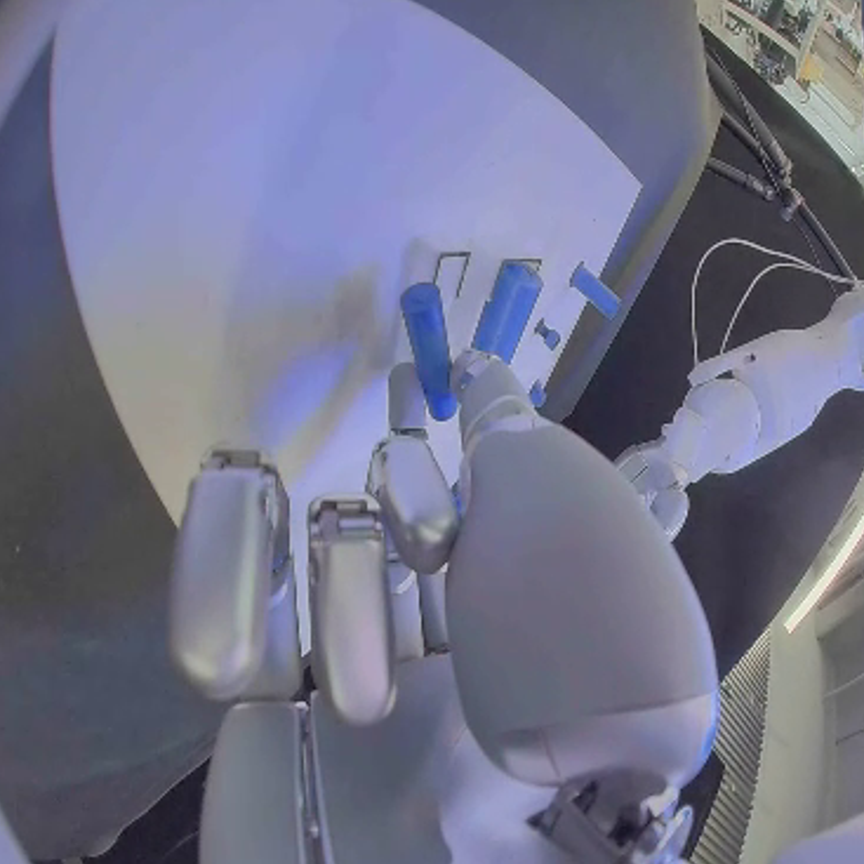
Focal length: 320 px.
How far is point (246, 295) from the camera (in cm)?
7.3
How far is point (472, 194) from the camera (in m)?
0.116
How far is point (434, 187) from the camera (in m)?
0.101
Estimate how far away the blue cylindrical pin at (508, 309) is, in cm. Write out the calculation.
Physical span ≈ 2.0 cm
Opposite edges: (489, 301), (527, 318)
Span in pixels = √((527 - 489)² + (318 - 301)²) = 42 px
Depth = focal length × physical span / span in pixels = 320 × 2.0 / 42 = 15.2 cm
